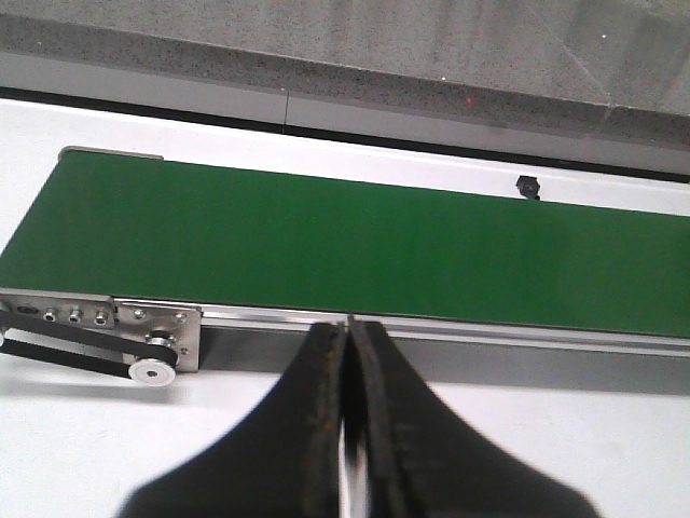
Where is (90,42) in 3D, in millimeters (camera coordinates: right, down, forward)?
(-264, -199, 551)

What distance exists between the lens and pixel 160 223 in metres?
0.382

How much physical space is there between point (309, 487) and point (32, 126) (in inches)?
23.82

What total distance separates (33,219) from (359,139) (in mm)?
380

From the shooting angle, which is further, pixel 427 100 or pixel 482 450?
pixel 427 100

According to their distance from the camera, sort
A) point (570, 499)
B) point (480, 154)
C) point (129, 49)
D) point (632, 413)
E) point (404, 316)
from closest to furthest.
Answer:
1. point (570, 499)
2. point (404, 316)
3. point (632, 413)
4. point (129, 49)
5. point (480, 154)

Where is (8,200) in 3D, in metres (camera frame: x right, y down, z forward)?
(-0.298, -0.031, 0.470)

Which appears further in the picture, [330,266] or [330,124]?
[330,124]

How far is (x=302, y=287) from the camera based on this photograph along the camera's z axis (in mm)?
360

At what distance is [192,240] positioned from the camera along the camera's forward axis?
1.228 feet

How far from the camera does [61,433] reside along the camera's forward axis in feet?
1.085

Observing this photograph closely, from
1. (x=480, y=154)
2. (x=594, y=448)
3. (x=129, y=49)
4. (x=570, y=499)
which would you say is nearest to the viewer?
(x=570, y=499)

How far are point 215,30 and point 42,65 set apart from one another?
0.609 ft

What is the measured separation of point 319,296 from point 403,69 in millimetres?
339

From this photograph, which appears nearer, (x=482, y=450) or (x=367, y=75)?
(x=482, y=450)

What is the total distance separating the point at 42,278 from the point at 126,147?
26.2 cm

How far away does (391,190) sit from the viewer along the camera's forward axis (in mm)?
462

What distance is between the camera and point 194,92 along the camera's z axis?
0.597 metres

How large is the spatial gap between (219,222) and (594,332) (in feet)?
0.926

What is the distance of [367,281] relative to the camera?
0.375 meters

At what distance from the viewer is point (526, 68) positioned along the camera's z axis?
0.663 metres

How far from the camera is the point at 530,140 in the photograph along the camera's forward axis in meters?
0.658

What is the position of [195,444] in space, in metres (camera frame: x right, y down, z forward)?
(-0.096, 0.134, 0.341)
